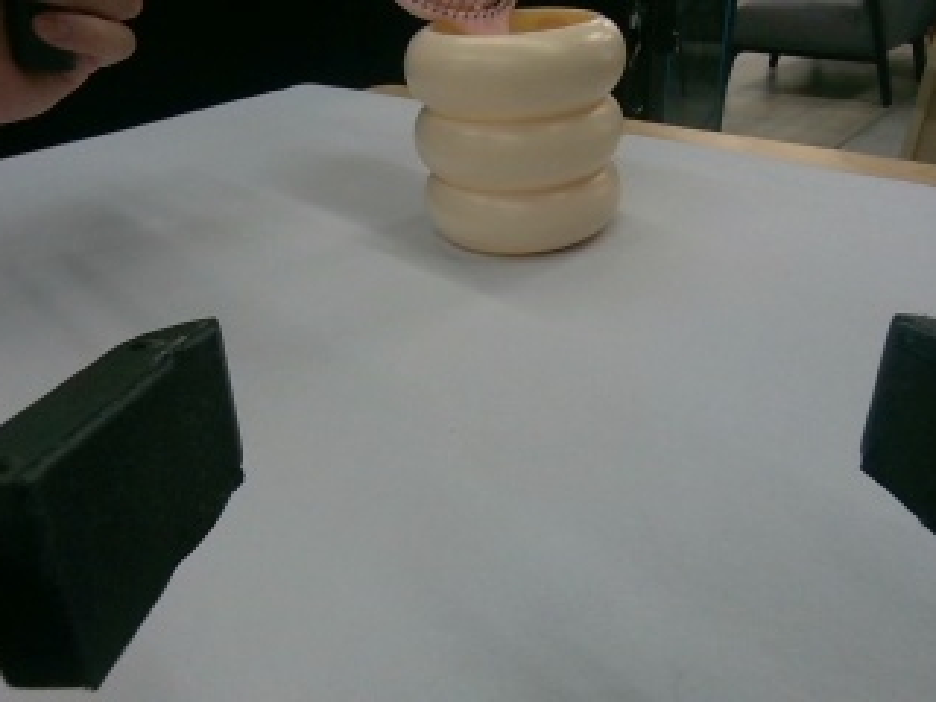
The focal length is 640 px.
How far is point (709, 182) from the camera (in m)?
0.379
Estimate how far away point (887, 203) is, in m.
0.338
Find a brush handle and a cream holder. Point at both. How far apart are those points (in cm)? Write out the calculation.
Brush handle: pixel (42, 59), depth ≈ 29.0 cm
Cream holder: pixel (522, 115), depth ≈ 27.4 cm
Offset in the image plane ≈ 22.2 cm
Depth offset = 29.0 - 27.4 = 1.6 cm
Straight-line distance = √(offset in the image plane² + depth offset²) = √(22.2² + 1.6²) = 22.3 cm
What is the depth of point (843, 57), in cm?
289.1
